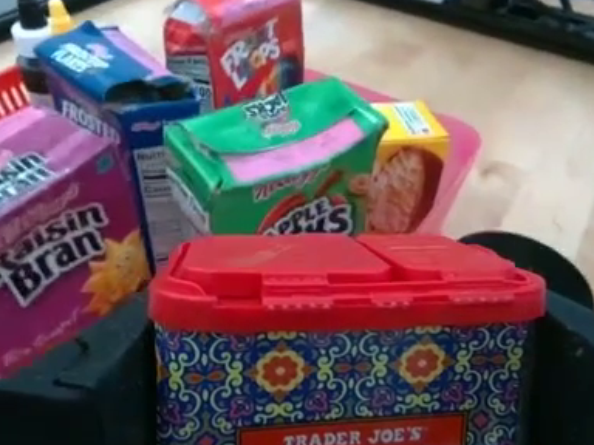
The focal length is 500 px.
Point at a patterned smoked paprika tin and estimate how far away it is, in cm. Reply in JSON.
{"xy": [342, 343], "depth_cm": 7.3}
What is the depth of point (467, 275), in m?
0.081
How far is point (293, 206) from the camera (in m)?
0.187
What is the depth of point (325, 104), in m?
0.194
